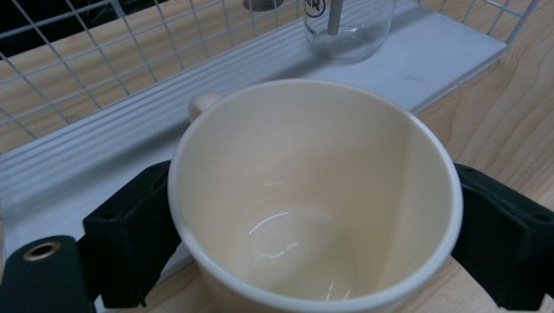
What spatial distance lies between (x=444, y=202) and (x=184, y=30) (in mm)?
318

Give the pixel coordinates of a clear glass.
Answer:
(350,30)

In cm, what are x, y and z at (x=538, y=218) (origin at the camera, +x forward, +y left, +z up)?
(6.3, -5.9, -1.4)

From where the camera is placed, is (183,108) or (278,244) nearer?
(278,244)

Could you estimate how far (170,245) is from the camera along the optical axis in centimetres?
8.3

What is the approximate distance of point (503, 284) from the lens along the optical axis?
0.217 ft

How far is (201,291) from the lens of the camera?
0.527 feet

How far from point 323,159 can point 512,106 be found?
20.1 cm

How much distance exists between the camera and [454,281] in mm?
155

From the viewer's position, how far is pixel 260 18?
31.5cm

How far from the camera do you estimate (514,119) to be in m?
0.217

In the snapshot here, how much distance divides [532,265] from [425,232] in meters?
0.022

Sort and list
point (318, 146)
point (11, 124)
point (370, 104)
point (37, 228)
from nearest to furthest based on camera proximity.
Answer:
1. point (370, 104)
2. point (318, 146)
3. point (37, 228)
4. point (11, 124)

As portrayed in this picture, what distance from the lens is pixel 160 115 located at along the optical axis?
0.719 ft

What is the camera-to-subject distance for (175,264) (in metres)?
0.159

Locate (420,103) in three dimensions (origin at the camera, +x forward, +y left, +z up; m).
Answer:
(0.212, -0.107, 0.040)

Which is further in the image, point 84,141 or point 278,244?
point 84,141

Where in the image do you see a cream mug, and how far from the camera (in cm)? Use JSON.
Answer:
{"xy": [314, 196], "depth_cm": 13.9}
